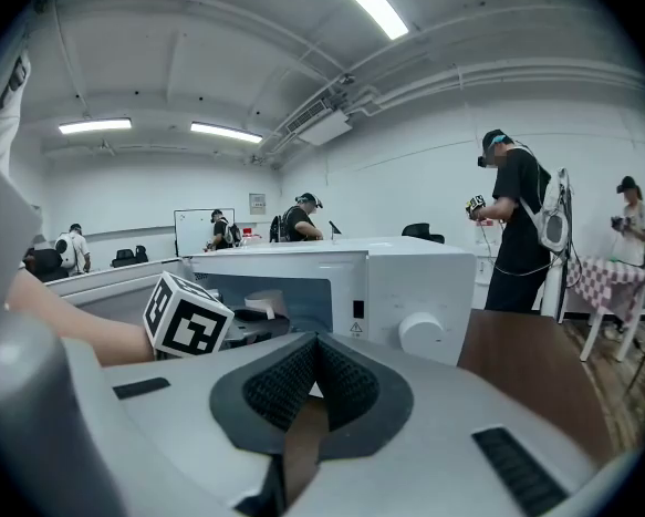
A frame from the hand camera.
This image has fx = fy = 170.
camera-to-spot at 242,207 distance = 3.7 metres
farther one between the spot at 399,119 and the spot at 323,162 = the spot at 323,162
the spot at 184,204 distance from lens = 2.9 metres
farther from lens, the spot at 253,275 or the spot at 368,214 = the spot at 368,214
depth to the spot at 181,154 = 2.6 metres
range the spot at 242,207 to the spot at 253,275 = 4.2 metres
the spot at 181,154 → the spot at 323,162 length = 3.1 metres
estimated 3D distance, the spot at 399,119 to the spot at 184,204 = 4.3 metres
